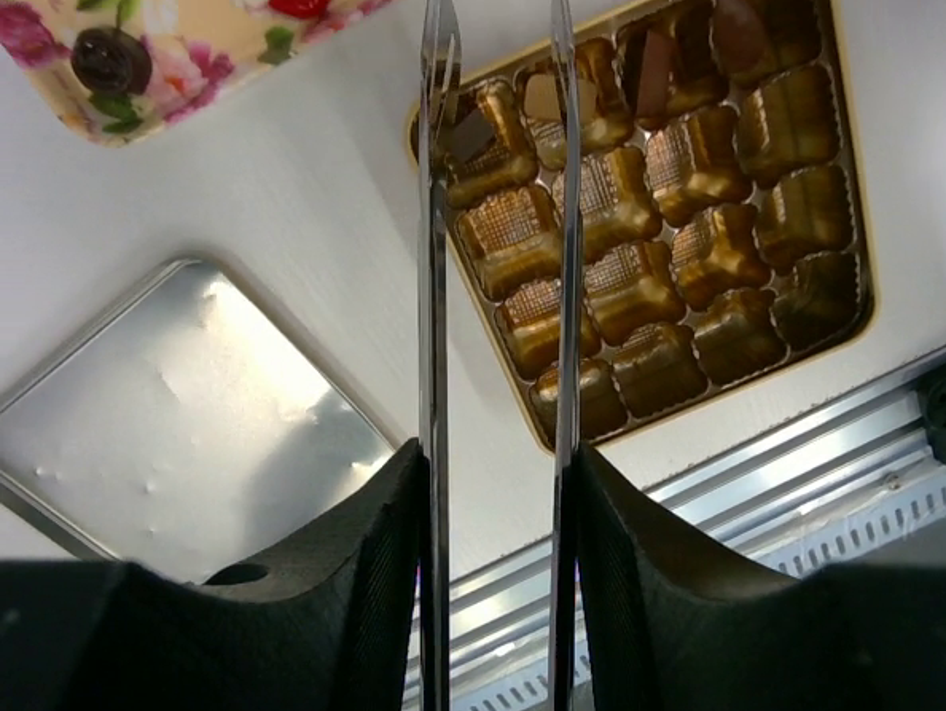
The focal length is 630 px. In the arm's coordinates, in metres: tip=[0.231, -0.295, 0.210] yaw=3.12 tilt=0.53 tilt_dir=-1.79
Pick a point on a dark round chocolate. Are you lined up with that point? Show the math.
Dark round chocolate: pixel (112, 62)
Spot straight below the gripper: (456, 288)
Gap right in the picture ≈ -0.142 m
Gap up in the picture ≈ 0.102 m
Picture right, in the arm's axes = (cos(yaw), sin(yaw)) = (cos(3.12), sin(3.12)) = (-1.000, 0.022)
Picture up, in the arm's axes = (-sin(yaw), cos(yaw)) = (-0.022, -1.000)
Move = gap right * picture right + gap up * picture up = -0.142 * (-1.000, 0.022) + 0.102 * (-0.022, -1.000) = (0.140, -0.105) m
Target = tip + move = (0.231, -0.295) + (0.140, -0.105) = (0.371, -0.400) m
Length of the move = sqrt(0.140^2 + (-0.105)^2) = 0.175 m
Lined up (within 0.02 m)? 0.175 >= 0.02, so no
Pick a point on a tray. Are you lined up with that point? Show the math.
Tray: pixel (207, 43)
Spot straight below the gripper: (456, 288)
Gap right in the picture ≈ -0.106 m
Gap up in the picture ≈ 0.112 m
Picture right, in the arm's axes = (cos(yaw), sin(yaw)) = (cos(3.12), sin(3.12)) = (-1.000, 0.022)
Picture up, in the arm's axes = (-sin(yaw), cos(yaw)) = (-0.022, -1.000)
Move = gap right * picture right + gap up * picture up = -0.106 * (-1.000, 0.022) + 0.112 * (-0.022, -1.000) = (0.104, -0.114) m
Target = tip + move = (0.231, -0.295) + (0.104, -0.114) = (0.335, -0.409) m
Length of the move = sqrt(0.104^2 + (-0.114)^2) = 0.154 m
Lined up (within 0.02 m)? 0.154 >= 0.02, so no
